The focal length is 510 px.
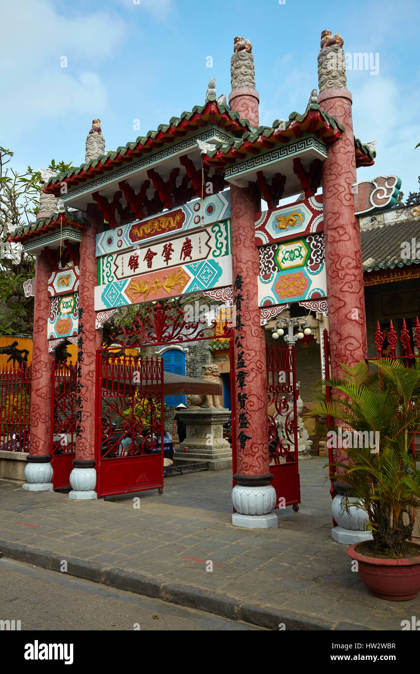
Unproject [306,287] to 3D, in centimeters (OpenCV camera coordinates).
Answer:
(117, -60, 622)

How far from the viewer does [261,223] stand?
6719mm

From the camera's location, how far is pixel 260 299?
665 cm

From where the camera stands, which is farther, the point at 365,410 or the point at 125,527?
the point at 125,527

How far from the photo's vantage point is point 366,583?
4.11 meters

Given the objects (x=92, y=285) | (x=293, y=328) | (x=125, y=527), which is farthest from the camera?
(x=293, y=328)

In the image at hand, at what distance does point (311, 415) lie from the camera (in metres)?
4.89

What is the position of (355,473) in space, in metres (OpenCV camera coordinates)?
(1.23, 1.15, 4.34)

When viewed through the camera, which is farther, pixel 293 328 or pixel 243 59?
pixel 293 328

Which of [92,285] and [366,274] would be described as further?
[366,274]

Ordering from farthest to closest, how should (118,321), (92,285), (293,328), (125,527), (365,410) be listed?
(293,328) > (118,321) > (92,285) > (125,527) > (365,410)

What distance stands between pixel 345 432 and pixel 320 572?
1.32 meters

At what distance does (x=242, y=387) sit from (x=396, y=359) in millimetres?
2363

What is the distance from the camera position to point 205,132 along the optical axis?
6.84 metres

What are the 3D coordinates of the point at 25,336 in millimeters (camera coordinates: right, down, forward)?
(-5755, -8, 15984)

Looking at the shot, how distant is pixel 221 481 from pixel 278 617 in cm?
727

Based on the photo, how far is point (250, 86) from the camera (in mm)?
7180

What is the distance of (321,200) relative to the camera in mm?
6223

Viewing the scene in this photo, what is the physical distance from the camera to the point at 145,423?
35.5ft

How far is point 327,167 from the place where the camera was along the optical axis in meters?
6.17

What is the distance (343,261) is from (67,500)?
233 inches

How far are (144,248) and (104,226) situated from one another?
155 centimetres

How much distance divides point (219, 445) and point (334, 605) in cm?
969
